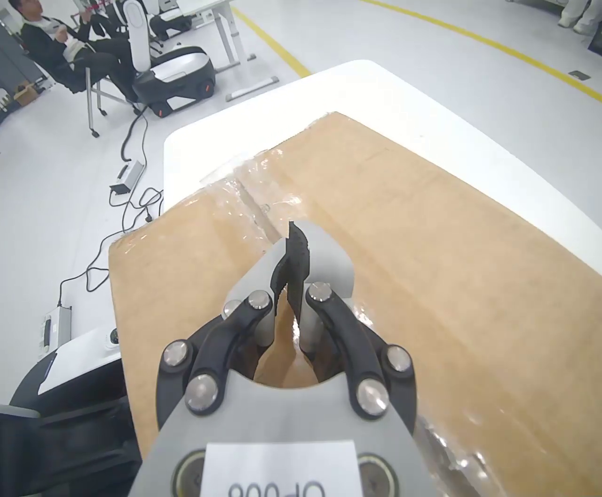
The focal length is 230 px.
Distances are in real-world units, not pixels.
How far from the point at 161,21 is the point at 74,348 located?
4139 millimetres

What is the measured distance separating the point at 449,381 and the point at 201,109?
219.8cm

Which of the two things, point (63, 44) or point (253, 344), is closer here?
point (253, 344)

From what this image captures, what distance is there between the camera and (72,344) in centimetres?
65.3

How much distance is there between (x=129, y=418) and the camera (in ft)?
1.87

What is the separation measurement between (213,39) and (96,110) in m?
1.57

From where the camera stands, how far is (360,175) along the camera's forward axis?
162mm

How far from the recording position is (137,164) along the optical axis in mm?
1544

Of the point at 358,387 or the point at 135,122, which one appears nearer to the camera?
the point at 358,387

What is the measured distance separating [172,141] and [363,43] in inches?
86.59

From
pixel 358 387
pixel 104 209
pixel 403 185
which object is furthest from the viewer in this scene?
pixel 104 209

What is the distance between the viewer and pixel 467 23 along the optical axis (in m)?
1.79

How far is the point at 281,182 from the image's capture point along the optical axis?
0.17 meters

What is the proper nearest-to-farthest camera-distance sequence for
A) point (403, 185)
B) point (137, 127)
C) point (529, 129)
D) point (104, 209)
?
point (403, 185) < point (529, 129) < point (104, 209) < point (137, 127)

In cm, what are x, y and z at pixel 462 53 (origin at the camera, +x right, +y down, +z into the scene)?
(131.7, -142.8, 155.9)

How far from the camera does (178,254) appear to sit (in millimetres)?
159

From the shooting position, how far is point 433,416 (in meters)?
0.09

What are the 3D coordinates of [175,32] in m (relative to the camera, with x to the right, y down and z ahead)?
(-1.679, -3.023, 3.073)

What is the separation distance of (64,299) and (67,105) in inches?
113.67

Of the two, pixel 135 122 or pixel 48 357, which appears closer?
pixel 48 357

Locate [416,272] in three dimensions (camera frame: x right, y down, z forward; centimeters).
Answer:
(6.7, 1.7, 11.8)

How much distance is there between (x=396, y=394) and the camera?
60 mm

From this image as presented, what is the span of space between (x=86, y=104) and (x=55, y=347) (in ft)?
9.26
